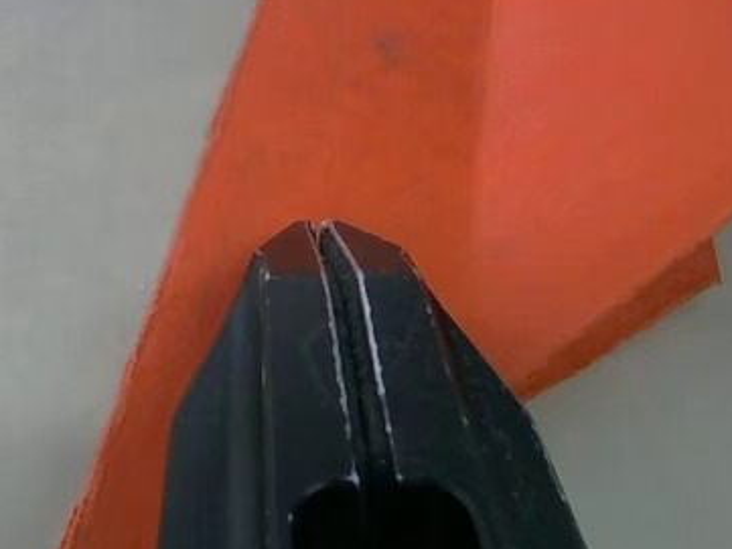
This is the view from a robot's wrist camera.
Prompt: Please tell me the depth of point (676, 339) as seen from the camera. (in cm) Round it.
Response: 10 centimetres

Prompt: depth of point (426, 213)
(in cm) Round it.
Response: 11 centimetres

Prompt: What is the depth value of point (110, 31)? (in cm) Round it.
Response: 12 centimetres

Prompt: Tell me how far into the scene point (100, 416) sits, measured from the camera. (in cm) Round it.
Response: 9 centimetres

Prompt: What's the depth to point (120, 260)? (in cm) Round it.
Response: 10 centimetres

